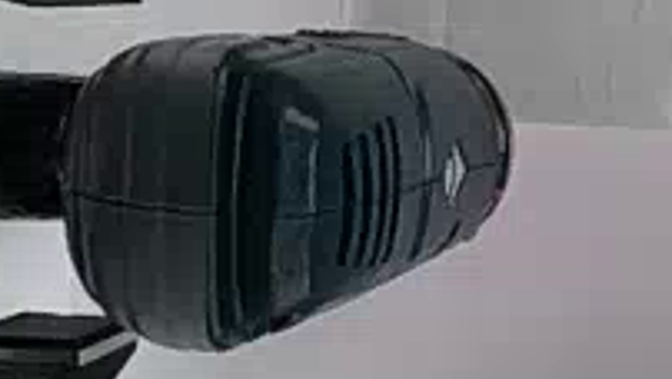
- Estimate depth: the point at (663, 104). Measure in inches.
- 31.8 inches
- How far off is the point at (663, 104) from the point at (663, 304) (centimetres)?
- 61.2 centimetres
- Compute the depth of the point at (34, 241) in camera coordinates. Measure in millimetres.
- 307 millimetres
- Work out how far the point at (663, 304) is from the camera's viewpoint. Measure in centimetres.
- 27.3 centimetres
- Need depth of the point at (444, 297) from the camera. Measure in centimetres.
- 29.2 centimetres
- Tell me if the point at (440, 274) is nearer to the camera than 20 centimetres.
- No
